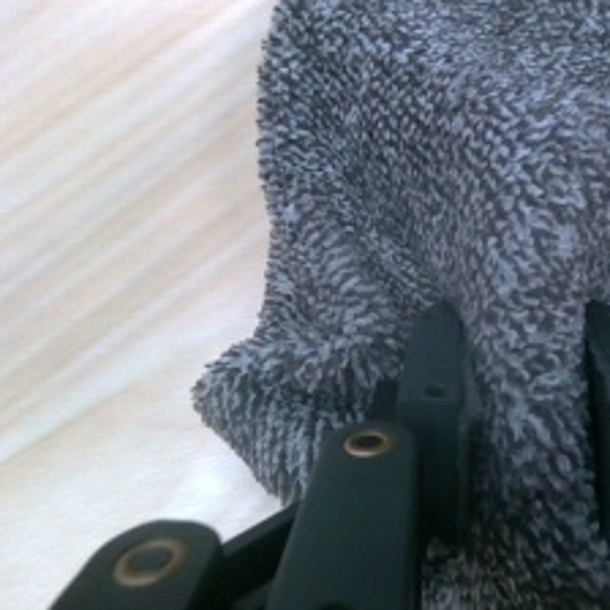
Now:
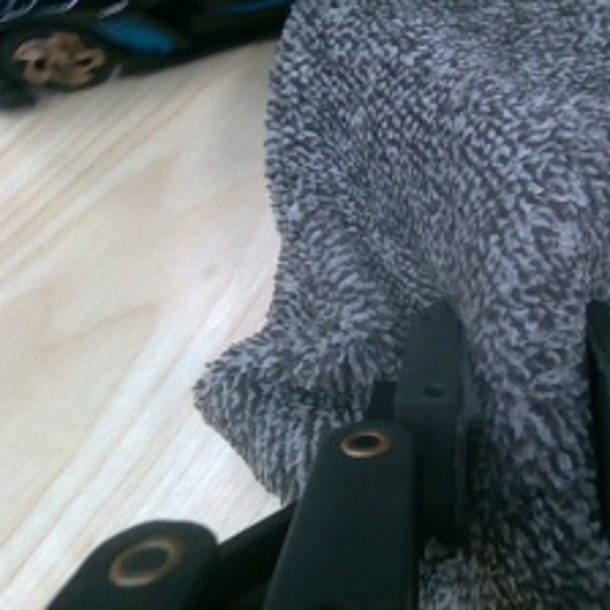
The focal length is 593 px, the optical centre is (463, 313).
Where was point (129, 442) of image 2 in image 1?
hidden
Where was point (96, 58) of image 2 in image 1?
out of view
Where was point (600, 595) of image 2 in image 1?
moved
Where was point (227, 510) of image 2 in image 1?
hidden
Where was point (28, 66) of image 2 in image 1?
out of view
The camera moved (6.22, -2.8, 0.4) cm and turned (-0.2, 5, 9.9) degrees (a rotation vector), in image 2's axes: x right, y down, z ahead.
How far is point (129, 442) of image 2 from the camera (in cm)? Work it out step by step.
In image 1: hidden, so can't triangulate
Depth by eye: about 12.7 cm
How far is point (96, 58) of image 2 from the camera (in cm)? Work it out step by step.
In image 1: out of view, so can't triangulate
Depth by eye: about 13.5 cm
